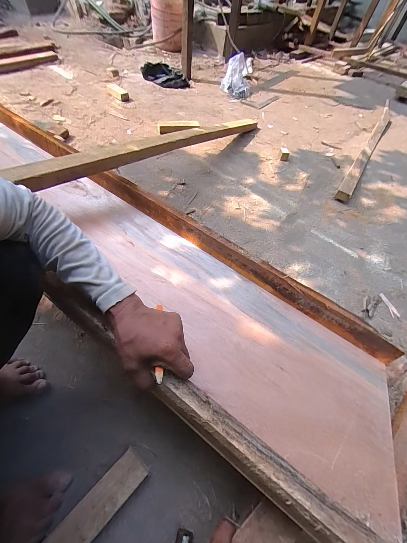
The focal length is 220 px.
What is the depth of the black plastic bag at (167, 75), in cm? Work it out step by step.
Endpoints: (140, 66), (189, 87)
True size ≈ 34.6 cm
Size in pixels = √((189 − 140)² + (87 − 66)²) = 53 px
Distance = focal length × true size ÷ size in pixels = 220 × 34.6 ÷ 53 = 143.6 cm
